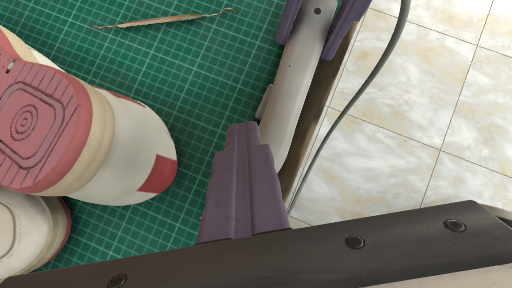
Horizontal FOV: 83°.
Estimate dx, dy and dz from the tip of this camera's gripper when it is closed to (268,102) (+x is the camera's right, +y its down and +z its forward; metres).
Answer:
(0.019, -0.033, 0.055)

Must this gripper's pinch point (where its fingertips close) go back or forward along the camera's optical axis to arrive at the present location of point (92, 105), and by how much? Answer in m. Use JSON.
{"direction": "back", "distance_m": 0.024}

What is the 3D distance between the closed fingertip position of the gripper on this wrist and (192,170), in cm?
10.2

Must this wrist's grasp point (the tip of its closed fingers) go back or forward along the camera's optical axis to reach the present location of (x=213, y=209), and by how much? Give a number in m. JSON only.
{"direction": "back", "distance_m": 0.097}

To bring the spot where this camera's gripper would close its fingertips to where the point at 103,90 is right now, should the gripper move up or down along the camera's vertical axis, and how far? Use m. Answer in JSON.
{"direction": "up", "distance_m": 0.041}

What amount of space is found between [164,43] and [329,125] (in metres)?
0.790

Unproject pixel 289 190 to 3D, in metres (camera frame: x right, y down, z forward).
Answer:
(0.033, 0.045, 0.284)

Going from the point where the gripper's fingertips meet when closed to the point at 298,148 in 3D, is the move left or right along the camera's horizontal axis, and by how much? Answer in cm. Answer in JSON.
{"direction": "right", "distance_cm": 5.0}

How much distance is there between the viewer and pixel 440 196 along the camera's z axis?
965 mm

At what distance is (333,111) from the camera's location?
1018 mm

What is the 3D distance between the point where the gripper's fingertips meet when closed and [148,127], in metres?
0.082

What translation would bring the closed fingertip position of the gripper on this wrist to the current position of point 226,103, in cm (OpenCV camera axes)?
(-2.2, -3.7, 8.7)

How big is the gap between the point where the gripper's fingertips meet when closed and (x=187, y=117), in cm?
10.9

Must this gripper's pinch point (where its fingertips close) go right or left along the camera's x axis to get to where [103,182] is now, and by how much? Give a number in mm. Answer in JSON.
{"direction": "left", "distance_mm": 98}

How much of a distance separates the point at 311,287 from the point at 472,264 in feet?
0.110

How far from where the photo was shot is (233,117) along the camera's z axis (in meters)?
0.293

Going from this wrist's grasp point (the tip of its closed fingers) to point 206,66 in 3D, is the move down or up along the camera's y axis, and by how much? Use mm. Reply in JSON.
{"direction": "up", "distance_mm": 76}

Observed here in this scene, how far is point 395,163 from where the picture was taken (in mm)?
985

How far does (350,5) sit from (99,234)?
307 mm

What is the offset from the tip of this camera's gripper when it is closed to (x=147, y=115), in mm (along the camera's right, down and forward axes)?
(-82, -20, 34)
